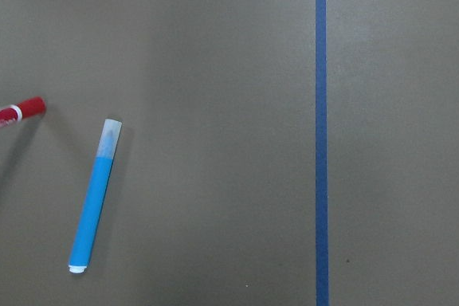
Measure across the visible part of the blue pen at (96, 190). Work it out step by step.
Physical span ≈ 13.3 cm
Opposite edges: (76, 272), (115, 120)
Span in the image = √((115 - 76)² + (272 - 120)²) = 157 px
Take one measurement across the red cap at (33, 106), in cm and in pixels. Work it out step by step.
Physical span ≈ 2.2 cm
Opposite edges: (21, 110), (44, 103)
Span in the image = √((44 - 21)² + (110 - 103)²) = 24 px
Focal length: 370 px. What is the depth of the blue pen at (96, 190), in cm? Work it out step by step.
Depth = focal length · physical span / span in the image = 370 · 13.3 / 157 = 31.3 cm
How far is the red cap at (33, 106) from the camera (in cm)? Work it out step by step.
Depth = focal length · physical span / span in the image = 370 · 2.2 / 24 = 33.9 cm
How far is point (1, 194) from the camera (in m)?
0.341
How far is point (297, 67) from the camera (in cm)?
35.0
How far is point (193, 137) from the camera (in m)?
0.341
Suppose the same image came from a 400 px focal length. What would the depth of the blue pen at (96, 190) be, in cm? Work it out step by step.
Depth = focal length · physical span / span in the image = 400 · 13.3 / 157 = 33.9 cm
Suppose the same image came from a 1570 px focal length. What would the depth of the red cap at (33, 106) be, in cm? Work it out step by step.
Depth = focal length · physical span / span in the image = 1570 · 2.2 / 24 = 143.9 cm
